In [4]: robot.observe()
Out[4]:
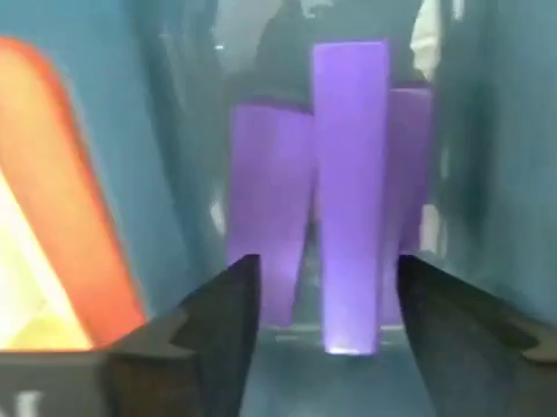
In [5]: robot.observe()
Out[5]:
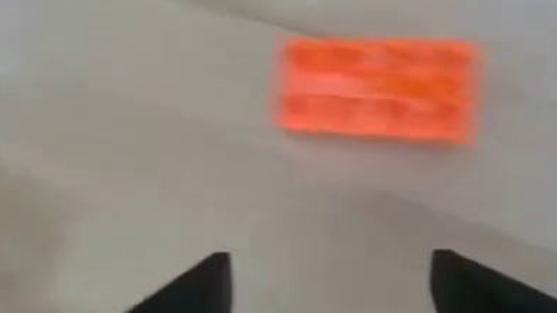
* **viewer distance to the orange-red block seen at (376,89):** 15.5 centimetres
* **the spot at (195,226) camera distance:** 17.9 centimetres
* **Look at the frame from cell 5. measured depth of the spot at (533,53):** 15.1 centimetres
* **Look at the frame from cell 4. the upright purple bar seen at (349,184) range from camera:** 8.1 centimetres
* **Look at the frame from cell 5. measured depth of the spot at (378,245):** 15.9 centimetres
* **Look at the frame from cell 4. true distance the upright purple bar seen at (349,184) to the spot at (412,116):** 2.8 centimetres
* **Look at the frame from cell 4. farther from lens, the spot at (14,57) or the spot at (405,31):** the spot at (405,31)
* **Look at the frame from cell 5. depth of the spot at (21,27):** 21.3 centimetres
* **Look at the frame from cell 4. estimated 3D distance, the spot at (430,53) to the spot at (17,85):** 9.5 centimetres
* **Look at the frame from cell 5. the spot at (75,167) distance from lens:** 19.5 centimetres
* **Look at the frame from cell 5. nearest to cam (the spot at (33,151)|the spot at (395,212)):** the spot at (395,212)
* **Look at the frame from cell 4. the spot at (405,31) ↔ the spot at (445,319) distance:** 7.2 centimetres
